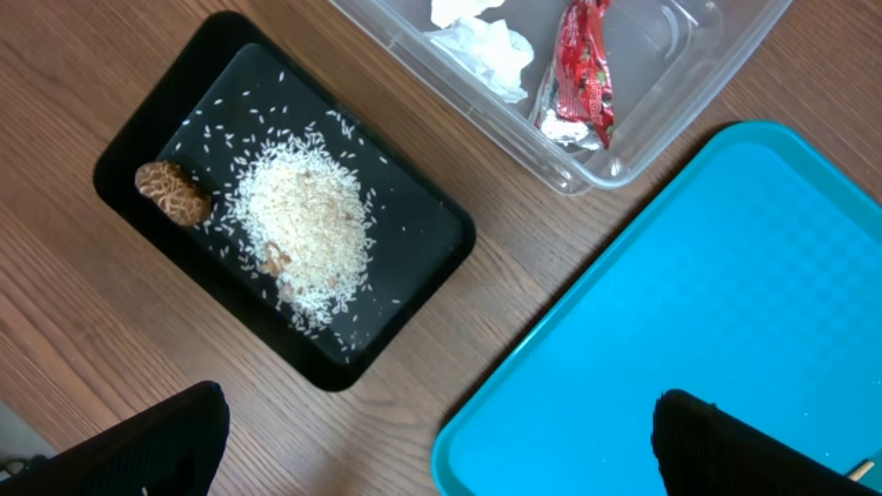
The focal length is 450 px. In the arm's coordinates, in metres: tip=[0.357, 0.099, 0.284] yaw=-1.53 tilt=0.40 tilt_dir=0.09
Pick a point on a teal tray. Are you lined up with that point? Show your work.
Teal tray: pixel (721, 309)
Going straight down, the gripper lands at: (450, 269)
Offset right in the picture ~ 0.230 m
Offset up in the picture ~ -0.032 m
Picture right, in the arm's axes = (cos(yaw), sin(yaw)) = (cos(-1.53), sin(-1.53)) = (0.041, -0.999)
Picture up, in the arm's axes = (-sin(yaw), cos(yaw)) = (0.999, 0.041)
Move = offset right * picture right + offset up * picture up = 0.230 * (0.041, -0.999) + (-0.032) * (0.999, 0.041) = (-0.023, -0.231) m
Goal = tip + move = (0.357, 0.099) + (-0.023, -0.231) = (0.334, -0.132) m
Length of the move = sqrt((-0.023)**2 + (-0.231)**2) = 0.232 m
Lined up (within 0.02 m)? 0.232 >= 0.02, so no
